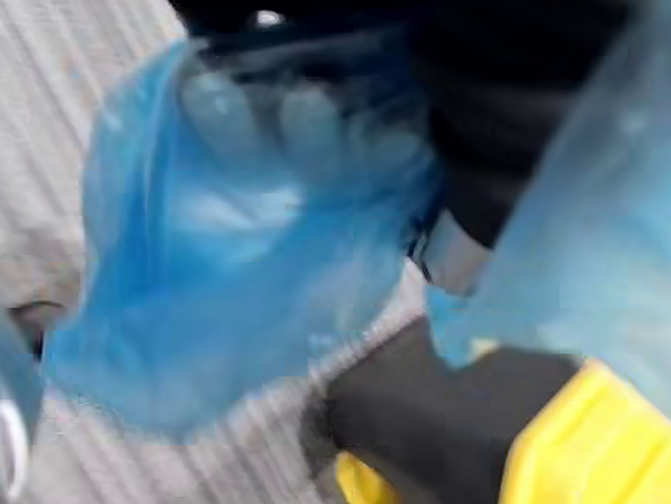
Question: I need to know which of point <55, 110> and point <514, 206> is farther from the camera.
Answer: Point <55, 110>

Question: Looking at this photo, what's the depth of point <70, 503>? A rough figure will do.
Answer: 0.50 m

Question: Based on this photo, what's the distance between point <70, 277> and point <424, 98>? A rough figure will do.
Answer: 0.55 m

Question: What's the distance to point <19, 279> from the camera position? A rough figure will do.
Answer: 0.49 m

Question: From the camera, how far is point <572, 395>? A rough figure will do.
Answer: 0.30 m

Question: How distant is point <572, 395> from point <70, 503>? A rough figure will do.
Answer: 0.53 m

